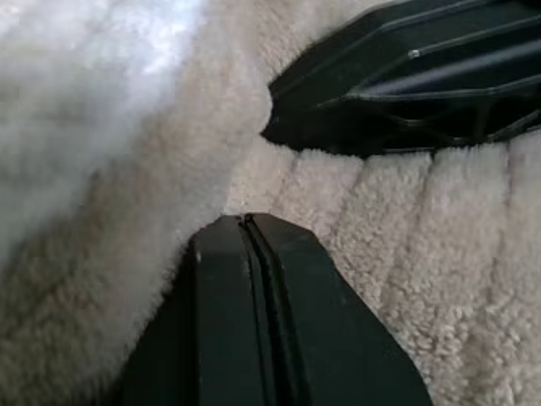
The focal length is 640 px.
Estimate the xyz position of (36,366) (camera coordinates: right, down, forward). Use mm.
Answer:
(-22, 16, 59)

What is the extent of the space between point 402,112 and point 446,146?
0.015 meters

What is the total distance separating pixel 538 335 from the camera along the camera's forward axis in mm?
91

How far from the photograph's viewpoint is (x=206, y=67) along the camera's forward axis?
0.083 metres

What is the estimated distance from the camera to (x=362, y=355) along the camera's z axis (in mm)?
65

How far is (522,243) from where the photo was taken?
0.107 m

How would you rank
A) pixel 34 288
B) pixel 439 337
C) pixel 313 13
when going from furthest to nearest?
pixel 313 13, pixel 439 337, pixel 34 288

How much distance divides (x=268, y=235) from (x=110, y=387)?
0.026 meters

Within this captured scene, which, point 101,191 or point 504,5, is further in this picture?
point 504,5

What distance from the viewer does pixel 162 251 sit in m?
0.073

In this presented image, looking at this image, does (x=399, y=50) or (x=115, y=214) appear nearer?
(x=115, y=214)

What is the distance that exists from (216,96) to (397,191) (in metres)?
0.042

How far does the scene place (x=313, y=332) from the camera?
65 mm

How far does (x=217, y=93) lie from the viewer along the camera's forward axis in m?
0.086

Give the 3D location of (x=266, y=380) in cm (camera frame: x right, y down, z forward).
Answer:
(-0.1, 1.7, 6.2)

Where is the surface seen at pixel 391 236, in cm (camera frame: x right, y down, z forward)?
(1.9, 0.5, 10.4)

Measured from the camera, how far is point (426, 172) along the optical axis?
0.390 ft

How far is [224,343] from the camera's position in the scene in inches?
2.44

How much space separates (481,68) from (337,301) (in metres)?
0.066

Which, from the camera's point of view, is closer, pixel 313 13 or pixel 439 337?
pixel 439 337

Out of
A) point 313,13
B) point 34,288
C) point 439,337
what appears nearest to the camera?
point 34,288

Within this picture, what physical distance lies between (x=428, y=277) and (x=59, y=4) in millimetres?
65

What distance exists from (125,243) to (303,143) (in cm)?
5.4
